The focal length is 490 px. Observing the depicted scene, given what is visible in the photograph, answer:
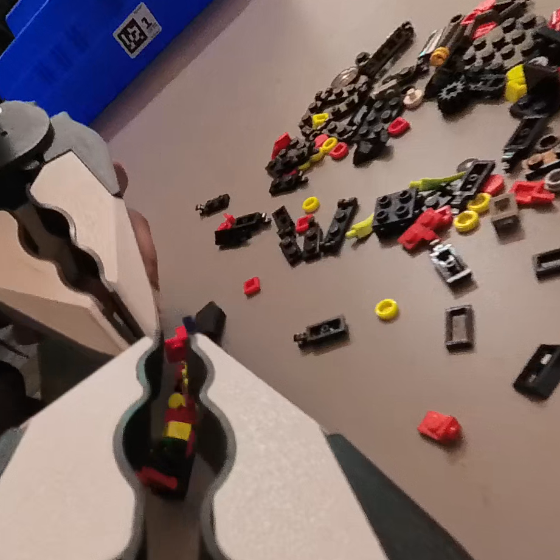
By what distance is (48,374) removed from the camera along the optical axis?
307 mm

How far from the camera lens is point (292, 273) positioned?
0.809 feet

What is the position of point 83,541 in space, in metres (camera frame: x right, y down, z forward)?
(-0.028, 0.038, 0.062)

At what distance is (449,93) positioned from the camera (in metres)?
0.255

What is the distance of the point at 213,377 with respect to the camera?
0.108m

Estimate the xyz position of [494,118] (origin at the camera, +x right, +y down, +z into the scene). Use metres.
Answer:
(0.082, -0.061, 0.241)

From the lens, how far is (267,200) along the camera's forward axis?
292 mm

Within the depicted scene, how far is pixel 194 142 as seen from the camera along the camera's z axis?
0.383 m

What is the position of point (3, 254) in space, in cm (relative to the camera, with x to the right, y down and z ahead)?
(-10.3, -0.9, 17.0)

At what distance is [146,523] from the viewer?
0.194 m

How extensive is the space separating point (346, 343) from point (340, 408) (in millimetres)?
29

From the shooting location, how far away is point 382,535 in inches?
2.85

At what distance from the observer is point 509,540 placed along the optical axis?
0.137 metres
